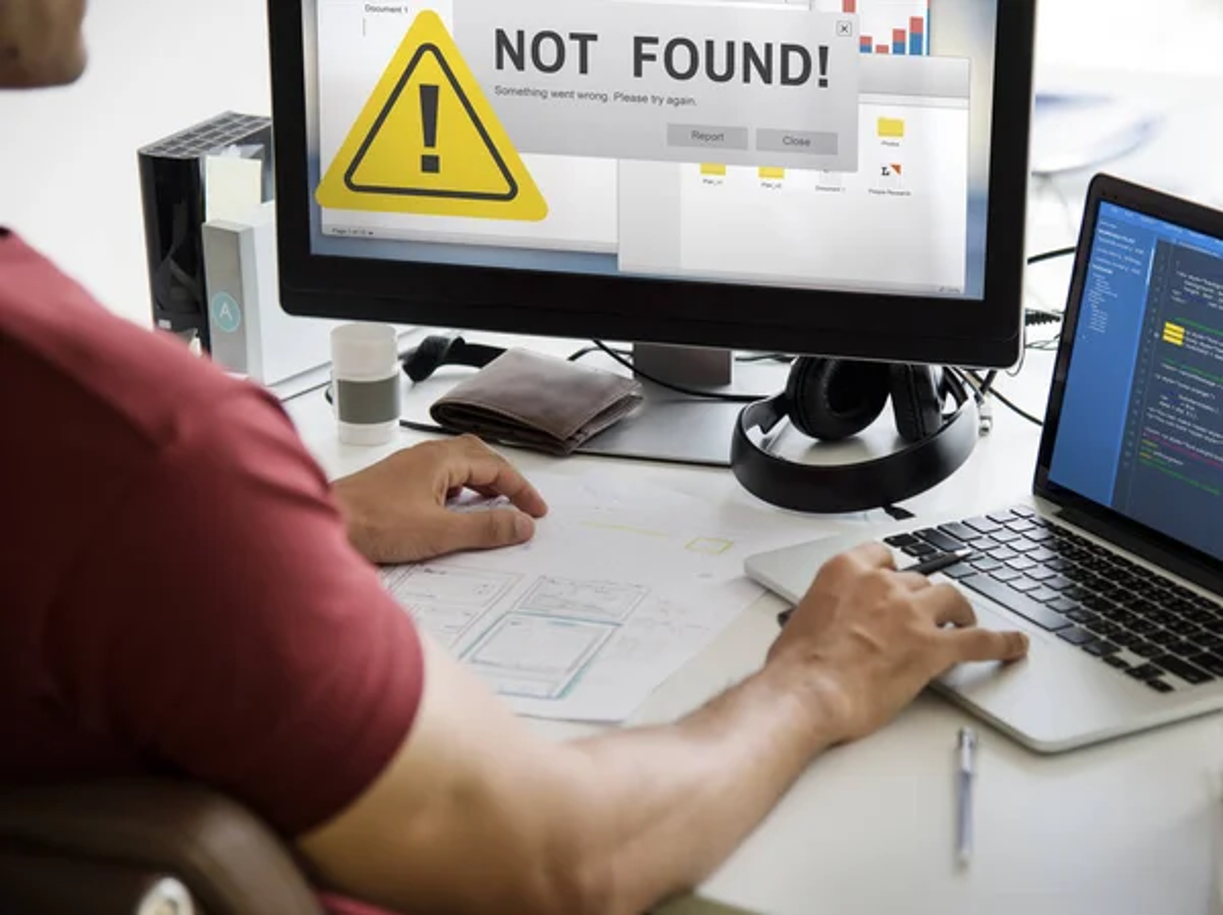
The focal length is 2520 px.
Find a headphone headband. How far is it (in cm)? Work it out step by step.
Position in the image: (855, 475)
Endpoints: (734, 473), (971, 453)
Apparent span = sqrt((971 - 734)^2 + (473 - 453)^2) = 238 px
Actual span ≈ 16.8 cm
Depth = focal length * actual span / apparent span = 2520 * 16.8 / 238 = 177.9 cm
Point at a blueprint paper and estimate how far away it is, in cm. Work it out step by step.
Position in the image: (588, 596)
Endpoints: (424, 628), (755, 551)
Apparent span = sqrt((755 - 424)^2 + (628 - 551)^2) = 340 px
Actual span ≈ 22.3 cm
Depth = focal length * actual span / apparent span = 2520 * 22.3 / 340 = 165.3 cm
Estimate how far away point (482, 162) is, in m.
1.815
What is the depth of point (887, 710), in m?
1.511
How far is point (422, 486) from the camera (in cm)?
174.3
